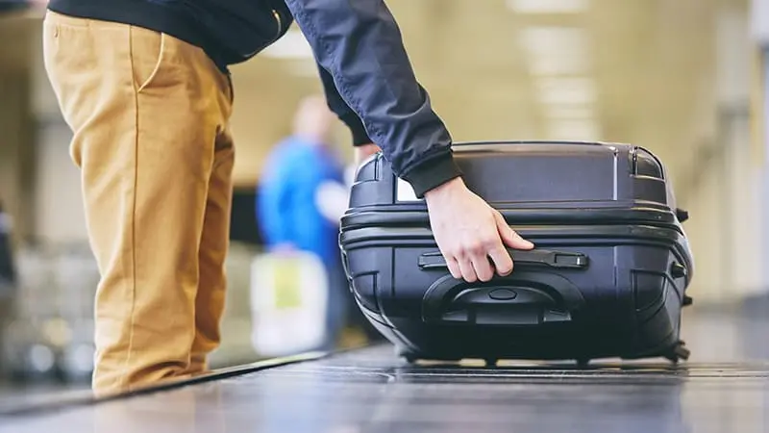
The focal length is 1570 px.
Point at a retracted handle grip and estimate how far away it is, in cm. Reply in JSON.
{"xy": [519, 260], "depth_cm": 228.2}
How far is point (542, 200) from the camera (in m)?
2.31
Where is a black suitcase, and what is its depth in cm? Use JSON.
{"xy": [553, 283], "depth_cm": 229.5}
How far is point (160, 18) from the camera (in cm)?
243.9
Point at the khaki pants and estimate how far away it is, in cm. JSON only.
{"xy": [147, 191], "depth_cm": 238.7}
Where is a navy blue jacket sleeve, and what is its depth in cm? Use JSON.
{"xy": [343, 110], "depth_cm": 279.6}
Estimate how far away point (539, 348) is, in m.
2.44
